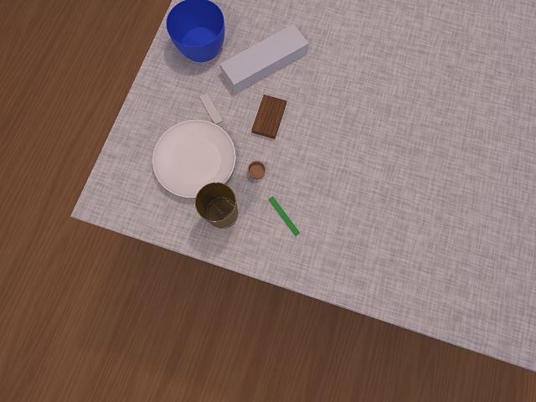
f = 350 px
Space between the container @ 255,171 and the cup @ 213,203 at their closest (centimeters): 5.2
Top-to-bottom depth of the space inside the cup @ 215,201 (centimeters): 8.1
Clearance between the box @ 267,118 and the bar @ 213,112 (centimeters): 5.7
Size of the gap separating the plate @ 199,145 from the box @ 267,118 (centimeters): 4.0
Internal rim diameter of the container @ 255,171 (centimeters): 2.8
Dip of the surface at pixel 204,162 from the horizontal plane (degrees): 0
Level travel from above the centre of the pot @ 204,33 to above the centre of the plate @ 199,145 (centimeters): 23.7
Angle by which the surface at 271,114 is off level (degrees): 0
